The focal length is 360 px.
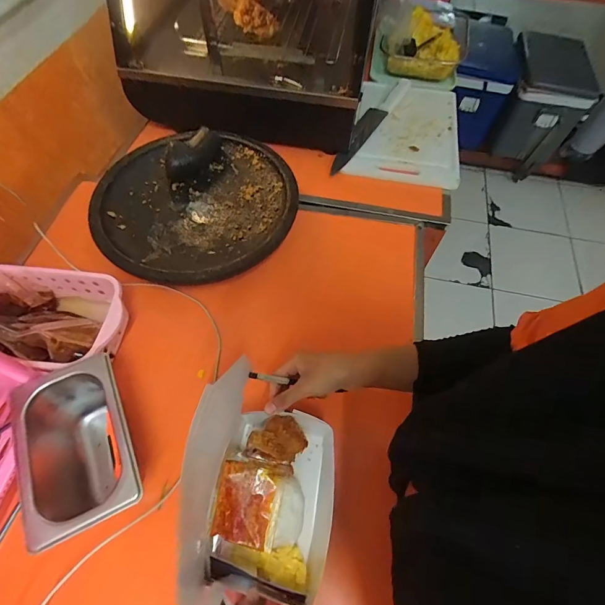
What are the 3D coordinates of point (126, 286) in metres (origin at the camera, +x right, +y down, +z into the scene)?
(-0.290, -0.026, 0.593)

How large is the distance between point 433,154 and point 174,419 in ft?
2.368

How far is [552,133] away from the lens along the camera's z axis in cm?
167.6

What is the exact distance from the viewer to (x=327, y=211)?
69.6cm

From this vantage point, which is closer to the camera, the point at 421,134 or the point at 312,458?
the point at 312,458

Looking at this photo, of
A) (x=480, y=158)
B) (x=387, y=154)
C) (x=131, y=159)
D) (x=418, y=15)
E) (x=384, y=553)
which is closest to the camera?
(x=384, y=553)

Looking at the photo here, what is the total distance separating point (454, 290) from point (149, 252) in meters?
1.387

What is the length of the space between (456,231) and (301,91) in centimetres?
127.7

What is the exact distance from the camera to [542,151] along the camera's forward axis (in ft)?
5.759

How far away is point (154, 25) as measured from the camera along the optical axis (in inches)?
25.16

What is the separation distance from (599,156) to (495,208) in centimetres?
52.0

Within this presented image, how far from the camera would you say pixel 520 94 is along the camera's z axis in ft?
4.912

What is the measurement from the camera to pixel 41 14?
664 millimetres

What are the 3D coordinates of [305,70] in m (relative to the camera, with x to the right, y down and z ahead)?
(0.006, -0.423, 0.658)

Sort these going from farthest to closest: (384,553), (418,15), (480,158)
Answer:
(480,158) > (418,15) > (384,553)

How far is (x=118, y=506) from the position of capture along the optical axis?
36.1cm

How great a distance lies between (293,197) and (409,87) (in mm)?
516

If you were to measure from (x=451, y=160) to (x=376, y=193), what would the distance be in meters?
0.163

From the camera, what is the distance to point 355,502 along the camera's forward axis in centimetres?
45.7

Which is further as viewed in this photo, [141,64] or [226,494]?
[141,64]

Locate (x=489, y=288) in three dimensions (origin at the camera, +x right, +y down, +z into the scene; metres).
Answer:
(0.822, -0.061, 1.589)

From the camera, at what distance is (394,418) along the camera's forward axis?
1.480 feet
